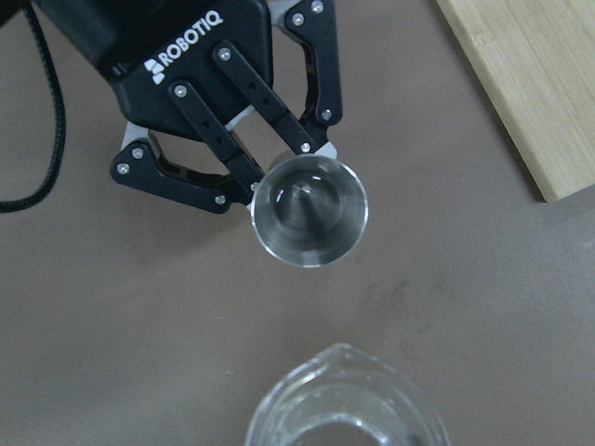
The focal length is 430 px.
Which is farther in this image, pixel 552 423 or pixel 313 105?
pixel 552 423

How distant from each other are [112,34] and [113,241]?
0.245 m

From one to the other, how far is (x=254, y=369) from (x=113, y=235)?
16.6 centimetres

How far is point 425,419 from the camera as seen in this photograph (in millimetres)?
336

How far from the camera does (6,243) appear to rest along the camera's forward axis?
0.377 meters

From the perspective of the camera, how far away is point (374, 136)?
1.196ft

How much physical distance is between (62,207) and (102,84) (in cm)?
11.7

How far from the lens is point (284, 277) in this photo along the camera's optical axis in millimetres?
357

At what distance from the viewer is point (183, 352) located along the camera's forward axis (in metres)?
0.356

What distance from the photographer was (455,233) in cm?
35.0

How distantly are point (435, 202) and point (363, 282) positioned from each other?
0.089 meters

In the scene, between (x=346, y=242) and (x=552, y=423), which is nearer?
(x=346, y=242)

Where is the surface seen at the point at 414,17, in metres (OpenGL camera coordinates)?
(0.101, 0.178, -0.374)

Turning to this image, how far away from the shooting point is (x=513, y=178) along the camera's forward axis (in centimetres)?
35.2

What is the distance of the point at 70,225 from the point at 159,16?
0.881ft

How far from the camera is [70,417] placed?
0.356 metres

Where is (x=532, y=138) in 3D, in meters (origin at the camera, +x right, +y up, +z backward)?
(0.184, 0.065, -0.338)

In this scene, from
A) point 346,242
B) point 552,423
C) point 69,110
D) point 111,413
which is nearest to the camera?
point 346,242

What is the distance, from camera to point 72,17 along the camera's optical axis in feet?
0.513

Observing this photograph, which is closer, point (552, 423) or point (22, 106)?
point (552, 423)

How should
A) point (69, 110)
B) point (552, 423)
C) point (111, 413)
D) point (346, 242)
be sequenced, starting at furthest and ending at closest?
point (69, 110)
point (111, 413)
point (552, 423)
point (346, 242)

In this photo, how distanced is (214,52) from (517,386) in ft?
1.067

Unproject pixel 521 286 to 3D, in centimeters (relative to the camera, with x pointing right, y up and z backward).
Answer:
(17.7, -5.2, -34.2)
